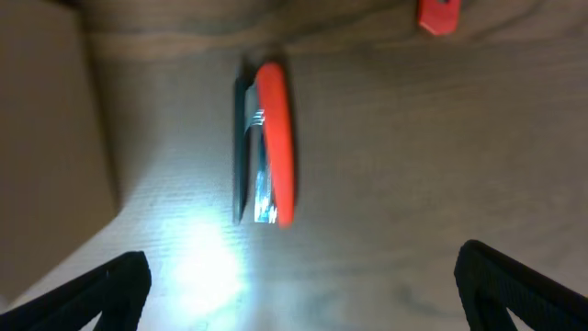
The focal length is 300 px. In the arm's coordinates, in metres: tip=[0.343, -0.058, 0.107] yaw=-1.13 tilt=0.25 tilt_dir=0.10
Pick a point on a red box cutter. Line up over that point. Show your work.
Red box cutter: at (262, 109)
Where the gripper would land: (278, 189)
Gap right in the image ≈ -0.010 m
Gap up in the image ≈ 0.050 m
Image right, in the arm's axes = (cos(yaw), sin(yaw)) = (cos(-1.13), sin(-1.13)) = (0.427, -0.904)
Image up, in the arm's axes = (-sin(yaw), cos(yaw)) = (0.904, 0.427)
Move = gap right × image right + gap up × image up = -0.010 × (0.427, -0.904) + 0.050 × (0.904, 0.427) = (0.041, 0.030) m
Target = tip + move = (0.343, -0.058) + (0.041, 0.030) = (0.384, -0.028) m
Distance to move = √(0.041² + 0.030²) = 0.051 m
Lined up before the move (within 0.02 m)? 0.051 ≥ 0.02, so no
